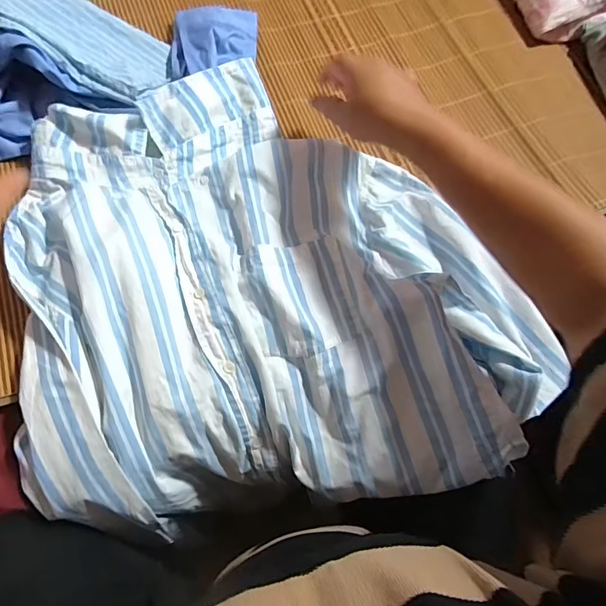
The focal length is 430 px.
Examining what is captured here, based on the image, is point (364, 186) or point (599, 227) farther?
point (364, 186)

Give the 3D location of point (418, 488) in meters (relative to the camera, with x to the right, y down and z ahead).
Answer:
(0.110, 0.183, 0.433)

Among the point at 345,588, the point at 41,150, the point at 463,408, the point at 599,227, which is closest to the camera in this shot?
the point at 345,588

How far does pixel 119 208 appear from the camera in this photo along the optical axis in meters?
0.455

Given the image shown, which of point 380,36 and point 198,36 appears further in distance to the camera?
point 380,36

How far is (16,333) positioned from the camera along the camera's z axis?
424 millimetres

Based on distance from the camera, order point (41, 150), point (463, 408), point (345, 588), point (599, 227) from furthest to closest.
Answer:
point (41, 150), point (463, 408), point (599, 227), point (345, 588)

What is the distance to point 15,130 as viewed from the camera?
0.480 metres

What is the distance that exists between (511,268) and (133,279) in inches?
13.73

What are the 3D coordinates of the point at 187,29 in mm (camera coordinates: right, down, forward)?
(-154, -356, 557)

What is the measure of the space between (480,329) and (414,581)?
0.844 feet

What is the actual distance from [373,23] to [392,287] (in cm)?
45.3

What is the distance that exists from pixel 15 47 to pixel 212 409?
444 mm

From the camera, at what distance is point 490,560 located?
0.469 metres

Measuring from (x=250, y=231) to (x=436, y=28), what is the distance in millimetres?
453

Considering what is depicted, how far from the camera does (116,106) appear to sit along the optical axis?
1.652ft

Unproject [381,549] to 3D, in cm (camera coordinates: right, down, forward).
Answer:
(5.3, 17.4, 30.6)

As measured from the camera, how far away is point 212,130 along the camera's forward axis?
0.510 metres

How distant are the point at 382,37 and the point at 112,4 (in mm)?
394

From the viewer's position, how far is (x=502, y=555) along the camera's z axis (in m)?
0.462

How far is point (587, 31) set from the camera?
2.176ft

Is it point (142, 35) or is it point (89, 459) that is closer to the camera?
point (89, 459)

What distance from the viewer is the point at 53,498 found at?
369 millimetres
